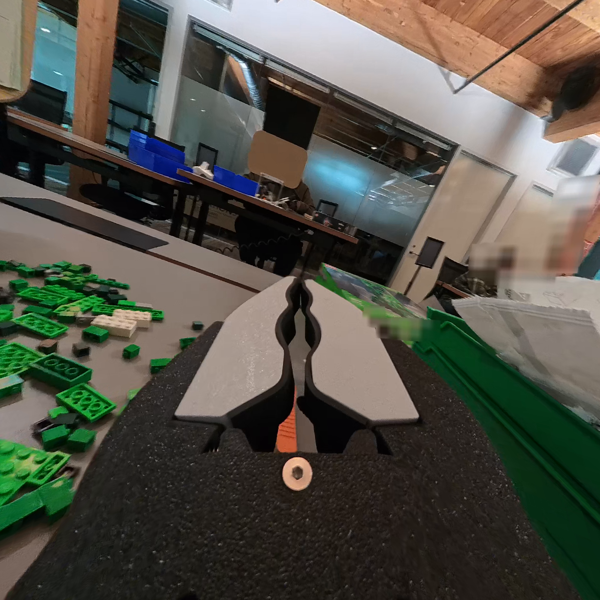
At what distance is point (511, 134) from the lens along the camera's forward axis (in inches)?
133.93

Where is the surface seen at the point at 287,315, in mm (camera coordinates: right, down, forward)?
(-5, 6, 99)

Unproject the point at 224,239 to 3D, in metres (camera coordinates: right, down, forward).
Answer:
(-1.189, -0.948, 3.966)

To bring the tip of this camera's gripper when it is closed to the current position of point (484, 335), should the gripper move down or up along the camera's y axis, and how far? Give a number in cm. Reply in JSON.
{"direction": "down", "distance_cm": 3.4}

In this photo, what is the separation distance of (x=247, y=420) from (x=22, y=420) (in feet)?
0.58

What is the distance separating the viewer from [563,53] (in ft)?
9.26

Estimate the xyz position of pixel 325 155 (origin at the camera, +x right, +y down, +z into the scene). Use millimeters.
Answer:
(354, -2037, 3541)

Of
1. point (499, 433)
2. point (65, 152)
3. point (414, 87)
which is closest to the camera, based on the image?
point (499, 433)

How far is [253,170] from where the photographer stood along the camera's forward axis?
157.5cm

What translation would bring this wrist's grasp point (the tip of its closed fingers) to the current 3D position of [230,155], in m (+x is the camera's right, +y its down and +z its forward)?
(-0.966, -2.003, 3.370)

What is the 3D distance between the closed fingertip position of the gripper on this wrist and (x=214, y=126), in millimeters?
4153

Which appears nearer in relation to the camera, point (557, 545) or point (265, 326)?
point (265, 326)

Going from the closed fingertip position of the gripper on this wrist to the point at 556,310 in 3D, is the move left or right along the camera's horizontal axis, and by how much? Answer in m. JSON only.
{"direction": "right", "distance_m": 0.109}

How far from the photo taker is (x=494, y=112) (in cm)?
331.1

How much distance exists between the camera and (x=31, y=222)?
0.39 meters

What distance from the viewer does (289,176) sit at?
1587 mm

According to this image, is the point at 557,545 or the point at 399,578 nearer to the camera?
the point at 399,578

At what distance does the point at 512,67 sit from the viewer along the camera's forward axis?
3062 millimetres

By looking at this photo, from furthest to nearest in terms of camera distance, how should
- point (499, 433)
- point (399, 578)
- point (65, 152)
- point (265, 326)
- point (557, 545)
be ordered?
point (65, 152) > point (499, 433) > point (557, 545) > point (265, 326) > point (399, 578)

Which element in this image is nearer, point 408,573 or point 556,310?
point 408,573

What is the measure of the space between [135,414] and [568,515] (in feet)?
0.60

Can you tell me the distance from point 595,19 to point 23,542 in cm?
395.8

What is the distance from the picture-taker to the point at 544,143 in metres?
3.44

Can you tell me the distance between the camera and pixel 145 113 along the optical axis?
3466 mm

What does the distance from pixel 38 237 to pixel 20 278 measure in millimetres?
151

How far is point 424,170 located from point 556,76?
67.10 inches

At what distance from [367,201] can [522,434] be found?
401.9cm
